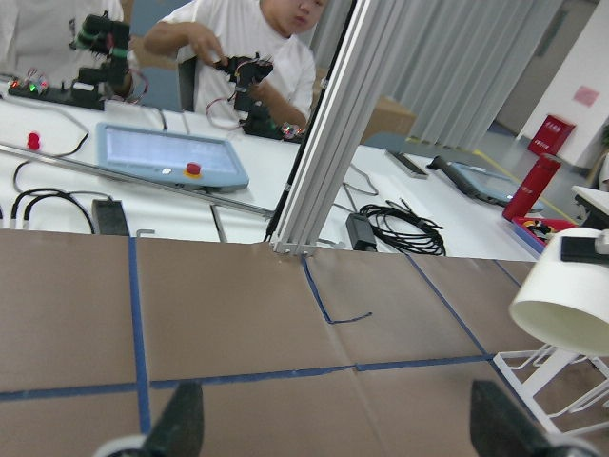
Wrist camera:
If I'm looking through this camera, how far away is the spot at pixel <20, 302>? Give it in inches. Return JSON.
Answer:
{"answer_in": 18}
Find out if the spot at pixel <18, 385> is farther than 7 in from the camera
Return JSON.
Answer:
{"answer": true}
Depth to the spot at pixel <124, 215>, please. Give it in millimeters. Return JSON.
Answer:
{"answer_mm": 709}
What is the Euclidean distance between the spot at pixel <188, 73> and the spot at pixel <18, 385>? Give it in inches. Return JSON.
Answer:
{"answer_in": 51}
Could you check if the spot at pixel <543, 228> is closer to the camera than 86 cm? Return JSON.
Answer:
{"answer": false}
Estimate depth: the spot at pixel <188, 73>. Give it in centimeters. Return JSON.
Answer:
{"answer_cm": 150}
